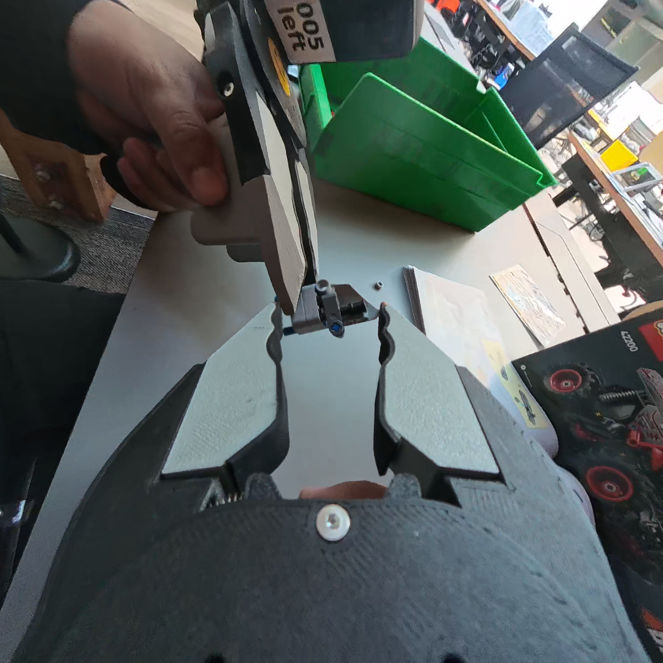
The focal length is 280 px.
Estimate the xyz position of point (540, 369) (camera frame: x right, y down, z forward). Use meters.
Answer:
(0.212, 0.039, 0.281)

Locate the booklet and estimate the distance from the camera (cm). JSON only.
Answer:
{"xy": [448, 312], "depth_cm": 29.5}

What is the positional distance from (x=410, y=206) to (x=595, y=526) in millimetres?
364

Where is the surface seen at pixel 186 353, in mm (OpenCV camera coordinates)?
(-87, 13, 167)

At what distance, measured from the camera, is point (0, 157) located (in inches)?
35.71

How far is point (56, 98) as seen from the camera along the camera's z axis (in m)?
0.148

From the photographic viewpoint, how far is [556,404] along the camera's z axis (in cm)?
26.6

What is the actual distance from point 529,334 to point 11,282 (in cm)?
62.9

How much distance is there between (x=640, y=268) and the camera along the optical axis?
144.9 cm

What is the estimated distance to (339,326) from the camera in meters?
0.142

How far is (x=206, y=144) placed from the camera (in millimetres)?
137

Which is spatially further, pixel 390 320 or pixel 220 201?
pixel 220 201

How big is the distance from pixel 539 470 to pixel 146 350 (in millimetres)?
181

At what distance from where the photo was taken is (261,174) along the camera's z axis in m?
0.124

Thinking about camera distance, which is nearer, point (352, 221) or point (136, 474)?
point (136, 474)

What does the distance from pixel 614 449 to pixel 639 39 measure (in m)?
7.600

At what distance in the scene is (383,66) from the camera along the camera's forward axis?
369 millimetres

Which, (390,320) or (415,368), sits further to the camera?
(390,320)

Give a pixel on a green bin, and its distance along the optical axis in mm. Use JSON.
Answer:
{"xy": [412, 154], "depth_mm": 282}
